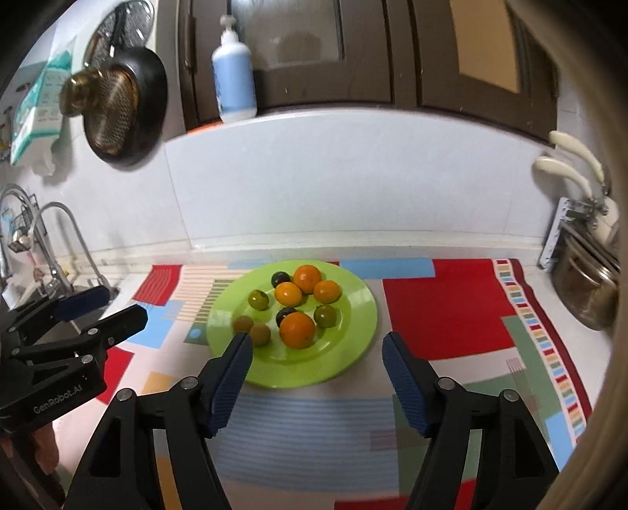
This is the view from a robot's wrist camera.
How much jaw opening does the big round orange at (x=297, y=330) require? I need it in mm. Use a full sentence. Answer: To fit around the big round orange at (x=297, y=330), the fingers should spread 40 mm.
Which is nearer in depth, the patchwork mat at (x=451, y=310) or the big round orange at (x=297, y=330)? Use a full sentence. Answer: For the patchwork mat at (x=451, y=310) versus the big round orange at (x=297, y=330), closer to the camera is the big round orange.
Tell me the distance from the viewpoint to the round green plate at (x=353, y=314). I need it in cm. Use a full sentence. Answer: The round green plate at (x=353, y=314) appears at a camera distance of 29.6 cm.
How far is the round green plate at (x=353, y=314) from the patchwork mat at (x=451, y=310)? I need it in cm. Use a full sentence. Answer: distance from the round green plate at (x=353, y=314) to the patchwork mat at (x=451, y=310) is roughly 14.3 cm
